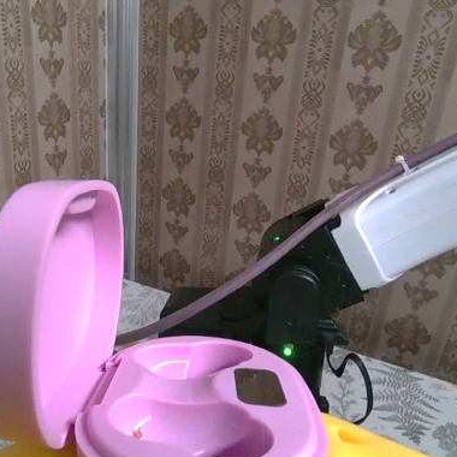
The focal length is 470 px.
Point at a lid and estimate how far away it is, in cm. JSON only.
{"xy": [70, 247], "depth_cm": 9.9}
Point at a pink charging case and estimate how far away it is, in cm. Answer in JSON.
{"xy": [199, 432], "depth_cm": 8.0}
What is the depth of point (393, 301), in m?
0.723
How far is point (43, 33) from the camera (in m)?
0.656
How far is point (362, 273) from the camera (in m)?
0.299
